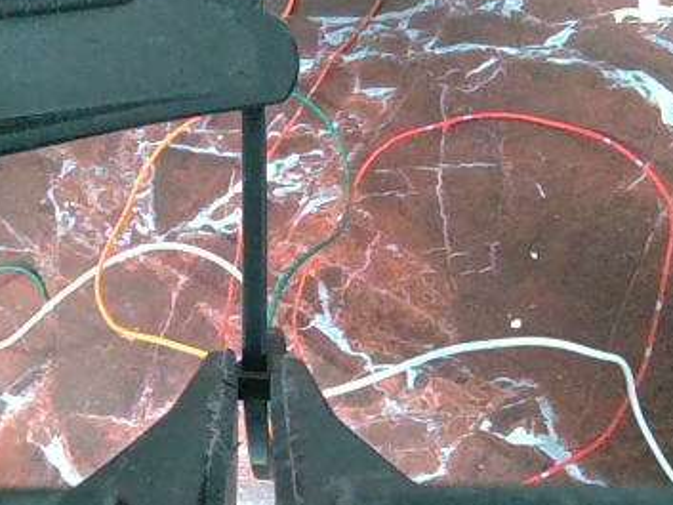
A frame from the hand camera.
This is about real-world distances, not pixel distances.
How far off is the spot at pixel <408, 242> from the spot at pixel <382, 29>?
Looks like 8.8 centimetres.
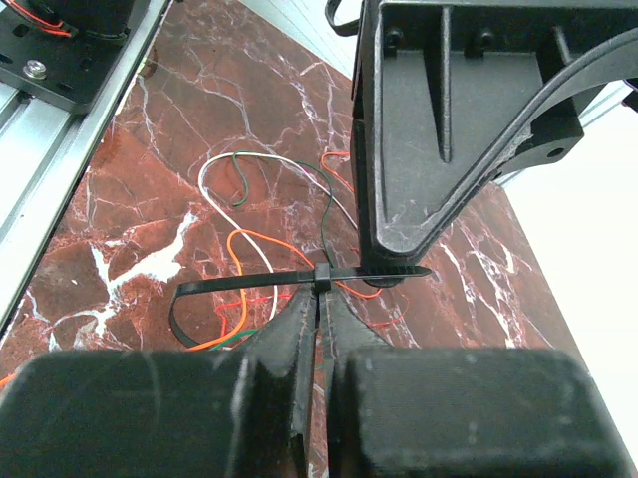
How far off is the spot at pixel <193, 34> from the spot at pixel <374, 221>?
Looks like 40.7 centimetres.
